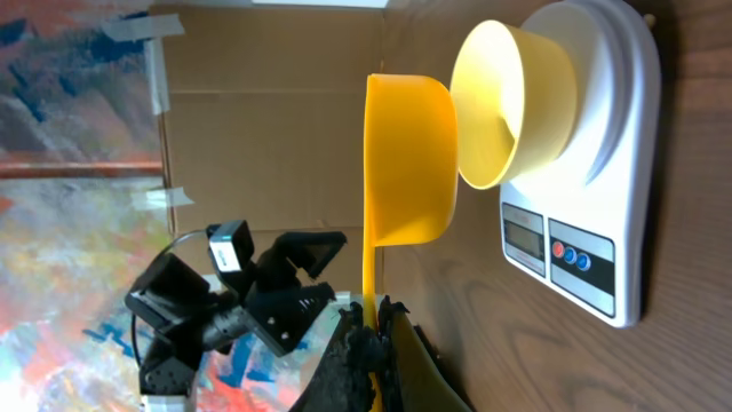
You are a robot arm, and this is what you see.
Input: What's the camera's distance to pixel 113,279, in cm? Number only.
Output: 105
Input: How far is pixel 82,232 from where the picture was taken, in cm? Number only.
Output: 101
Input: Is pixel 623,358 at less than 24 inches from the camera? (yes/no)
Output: Yes.
